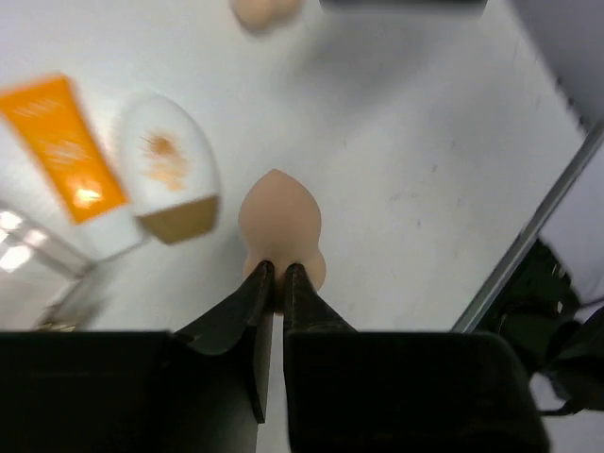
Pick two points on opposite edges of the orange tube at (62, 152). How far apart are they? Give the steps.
Actual size ≈ 8.9 cm
Opposite edges: (30, 85), (93, 217)
Size in the image = sqrt((93 - 30)^2 + (217 - 85)^2) = 146 px
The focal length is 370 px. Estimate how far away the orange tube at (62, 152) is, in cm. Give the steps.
Distance from the camera = focal length * actual size / size in the image = 370 * 8.9 / 146 = 22.6 cm
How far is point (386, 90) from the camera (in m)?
0.33
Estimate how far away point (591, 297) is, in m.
0.44
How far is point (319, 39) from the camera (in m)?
0.30
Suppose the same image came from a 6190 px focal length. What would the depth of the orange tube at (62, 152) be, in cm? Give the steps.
Distance from the camera = focal length * actual size / size in the image = 6190 * 8.9 / 146 = 377.3 cm
